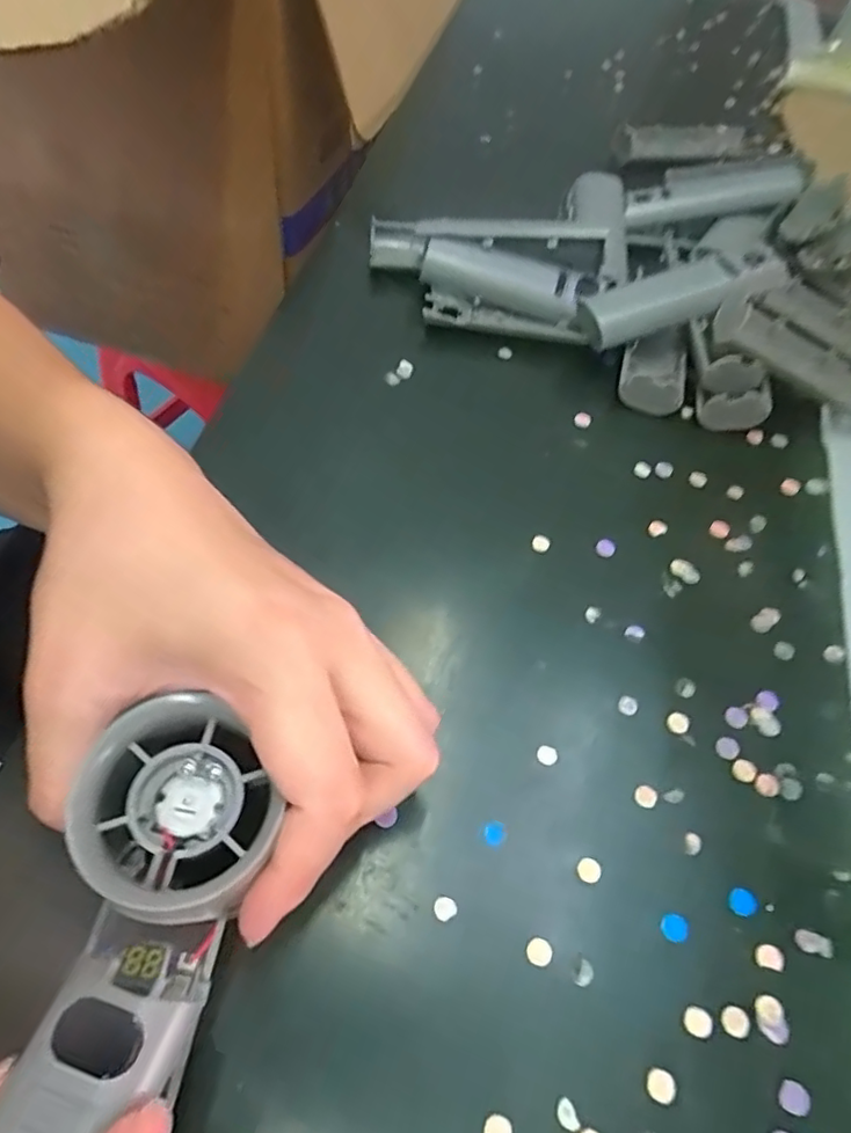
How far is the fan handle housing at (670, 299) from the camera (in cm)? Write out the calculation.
Edge pixels: (583, 331), (784, 263)
True span ~ 11.0 cm
Span in the image = sqrt((784 - 583)**2 + (331 - 263)**2) = 212 px
Focal length ~ 670 px
Distance = focal length * true span / span in the image = 670 * 11.0 / 212 = 34.8 cm
